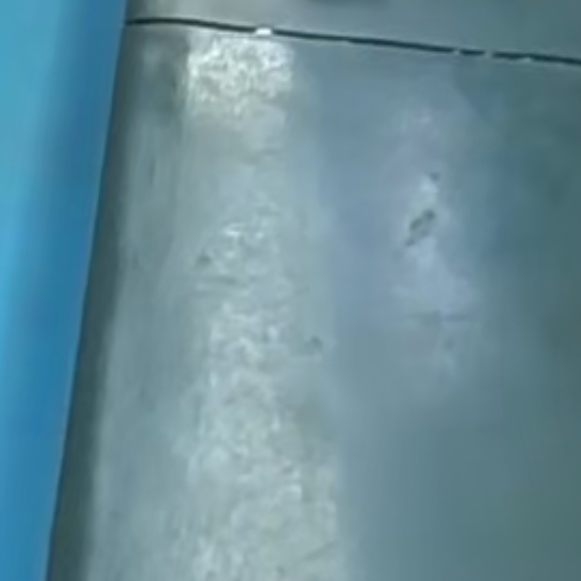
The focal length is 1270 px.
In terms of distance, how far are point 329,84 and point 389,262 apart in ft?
0.173

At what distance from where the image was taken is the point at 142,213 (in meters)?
0.250

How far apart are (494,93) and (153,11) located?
0.262 ft

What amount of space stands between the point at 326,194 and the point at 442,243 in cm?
2.5

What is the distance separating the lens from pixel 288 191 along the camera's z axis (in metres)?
0.259

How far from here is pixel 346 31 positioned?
0.297 meters

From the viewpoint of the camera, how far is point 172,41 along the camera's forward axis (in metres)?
0.283

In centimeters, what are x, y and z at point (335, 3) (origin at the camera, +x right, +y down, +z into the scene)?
(1.1, -6.9, 30.2)

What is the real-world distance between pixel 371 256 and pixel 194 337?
0.041 m

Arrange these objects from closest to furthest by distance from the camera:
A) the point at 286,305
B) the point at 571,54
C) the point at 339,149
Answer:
1. the point at 286,305
2. the point at 339,149
3. the point at 571,54

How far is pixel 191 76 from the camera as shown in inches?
10.87

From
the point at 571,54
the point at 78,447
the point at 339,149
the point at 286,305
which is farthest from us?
the point at 571,54

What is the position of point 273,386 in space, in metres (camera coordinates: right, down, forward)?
(-0.003, 0.017, 0.232)

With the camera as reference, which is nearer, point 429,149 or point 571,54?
point 429,149

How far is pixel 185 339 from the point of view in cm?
23.3

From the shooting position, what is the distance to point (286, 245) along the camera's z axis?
0.251 meters

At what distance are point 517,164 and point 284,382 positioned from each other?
0.260ft

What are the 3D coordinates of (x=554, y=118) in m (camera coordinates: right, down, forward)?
(0.059, -0.038, 0.286)

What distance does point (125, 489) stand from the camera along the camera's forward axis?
0.213m

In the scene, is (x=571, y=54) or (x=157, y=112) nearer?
(x=157, y=112)

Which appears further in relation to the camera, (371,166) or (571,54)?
(571,54)

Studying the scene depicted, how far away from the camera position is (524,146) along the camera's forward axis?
27.9cm
